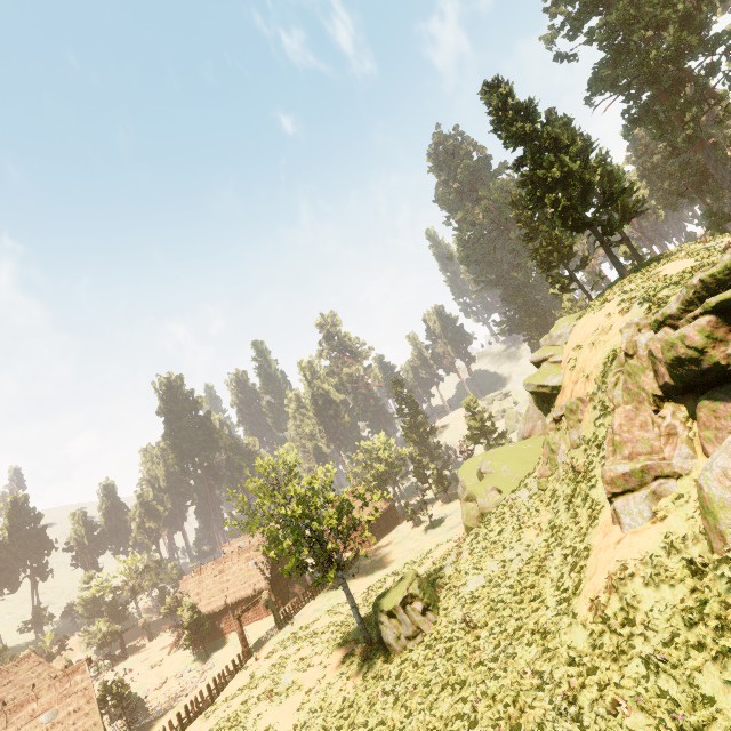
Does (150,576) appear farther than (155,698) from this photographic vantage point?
Yes

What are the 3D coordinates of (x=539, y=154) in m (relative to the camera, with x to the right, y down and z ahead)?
(11.03, -13.34, 23.14)

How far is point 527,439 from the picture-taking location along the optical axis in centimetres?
3759

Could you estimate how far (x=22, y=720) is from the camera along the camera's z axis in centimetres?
2703

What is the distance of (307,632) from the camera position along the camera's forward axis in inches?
1201

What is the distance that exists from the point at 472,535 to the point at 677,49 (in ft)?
148

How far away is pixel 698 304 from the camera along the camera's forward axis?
465 inches

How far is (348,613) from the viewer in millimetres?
29656

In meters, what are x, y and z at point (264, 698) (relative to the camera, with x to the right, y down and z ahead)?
(-6.36, 20.95, 23.00)

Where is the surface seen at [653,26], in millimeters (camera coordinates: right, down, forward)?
(29639, -34804, 37562)

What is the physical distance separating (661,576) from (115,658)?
72.7 meters

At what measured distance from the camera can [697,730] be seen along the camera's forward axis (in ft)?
23.9

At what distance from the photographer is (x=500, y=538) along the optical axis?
2095cm

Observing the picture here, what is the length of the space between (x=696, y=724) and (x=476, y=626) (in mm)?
9596

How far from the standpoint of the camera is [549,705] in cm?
996

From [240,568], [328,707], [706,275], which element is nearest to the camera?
[706,275]

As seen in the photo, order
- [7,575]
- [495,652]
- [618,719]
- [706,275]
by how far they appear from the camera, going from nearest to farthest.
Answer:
[618,719] < [706,275] < [495,652] < [7,575]

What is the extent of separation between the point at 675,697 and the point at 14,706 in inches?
1691

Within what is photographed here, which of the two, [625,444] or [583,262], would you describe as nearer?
[625,444]

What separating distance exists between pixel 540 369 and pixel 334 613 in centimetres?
2673

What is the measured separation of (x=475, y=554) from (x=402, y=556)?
75.0 feet

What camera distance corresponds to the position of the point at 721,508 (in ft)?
29.3

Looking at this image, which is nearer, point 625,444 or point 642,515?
point 642,515
